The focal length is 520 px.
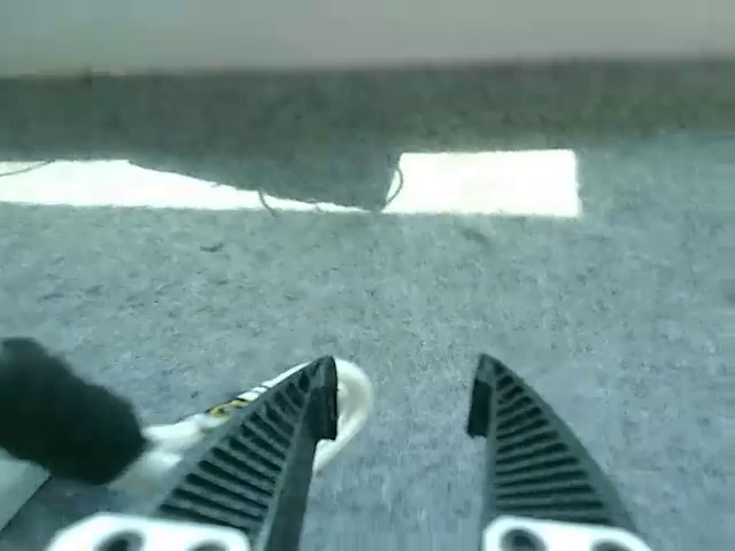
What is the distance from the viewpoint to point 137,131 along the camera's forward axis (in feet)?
1.333

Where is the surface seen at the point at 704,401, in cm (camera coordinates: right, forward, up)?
(15.6, 25.0, -6.0)

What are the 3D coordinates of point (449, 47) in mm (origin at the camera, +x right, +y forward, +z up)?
(54, 409, 180)

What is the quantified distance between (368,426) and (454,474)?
47 mm

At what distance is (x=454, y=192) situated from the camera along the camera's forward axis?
344 millimetres

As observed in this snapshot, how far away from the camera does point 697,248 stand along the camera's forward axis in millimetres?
303

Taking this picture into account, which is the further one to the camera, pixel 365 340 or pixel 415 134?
pixel 415 134

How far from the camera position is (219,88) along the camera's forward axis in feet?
1.414

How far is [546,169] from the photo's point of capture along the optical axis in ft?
1.149

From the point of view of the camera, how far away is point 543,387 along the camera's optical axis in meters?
0.260

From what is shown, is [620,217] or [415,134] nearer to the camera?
[620,217]

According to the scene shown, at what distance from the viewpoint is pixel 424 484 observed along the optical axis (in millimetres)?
237

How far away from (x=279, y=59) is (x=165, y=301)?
23.1cm

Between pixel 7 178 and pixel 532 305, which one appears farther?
pixel 7 178

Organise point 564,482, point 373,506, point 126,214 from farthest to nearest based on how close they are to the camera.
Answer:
point 126,214 → point 373,506 → point 564,482

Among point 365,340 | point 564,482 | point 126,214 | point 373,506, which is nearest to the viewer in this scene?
point 564,482

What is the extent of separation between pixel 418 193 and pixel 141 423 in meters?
0.212

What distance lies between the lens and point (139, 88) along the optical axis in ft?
1.440

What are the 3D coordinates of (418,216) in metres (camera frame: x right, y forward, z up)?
(0.024, 0.334, 0.039)

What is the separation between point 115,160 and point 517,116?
301 mm

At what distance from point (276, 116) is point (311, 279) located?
16.3 cm

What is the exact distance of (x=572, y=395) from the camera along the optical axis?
257 millimetres

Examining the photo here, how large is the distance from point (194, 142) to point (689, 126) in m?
0.359
